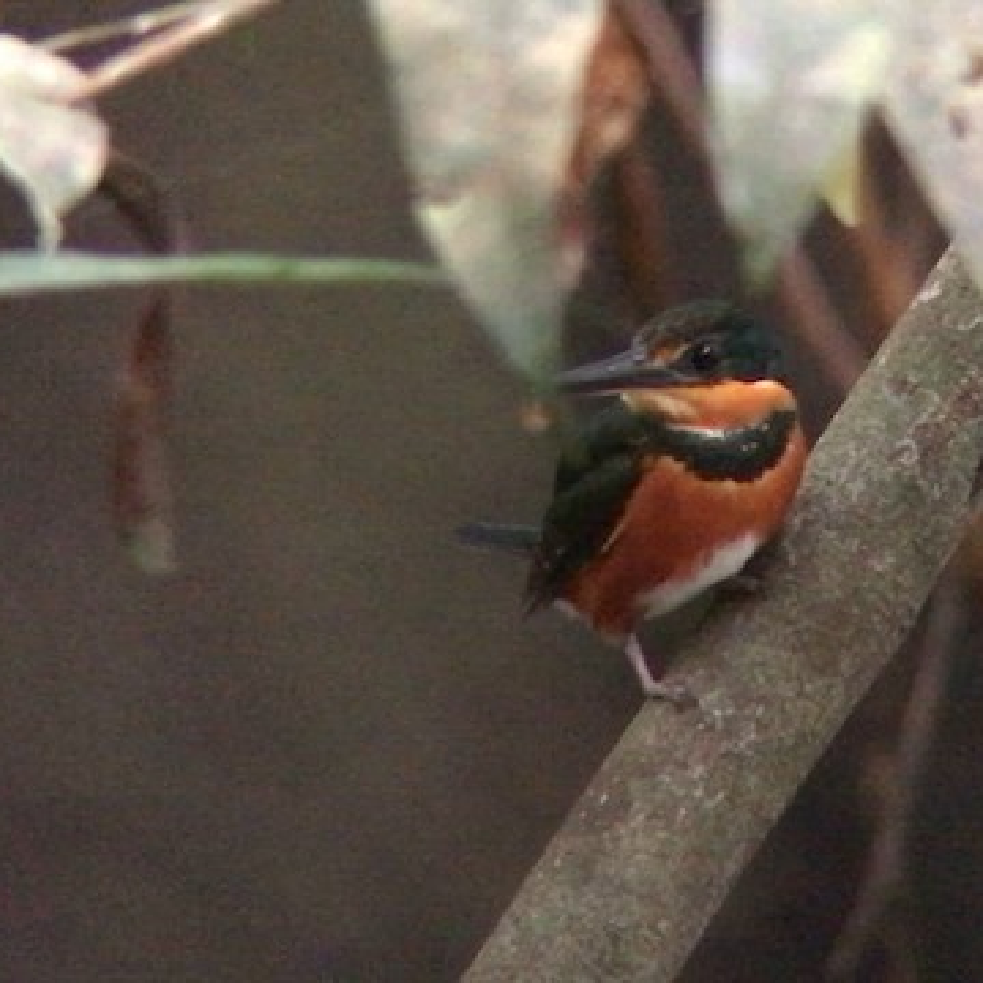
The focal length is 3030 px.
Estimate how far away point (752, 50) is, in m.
0.333
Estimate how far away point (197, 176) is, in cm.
79.9
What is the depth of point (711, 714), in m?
0.510
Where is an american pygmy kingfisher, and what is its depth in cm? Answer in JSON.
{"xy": [664, 476], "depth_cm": 61.8}
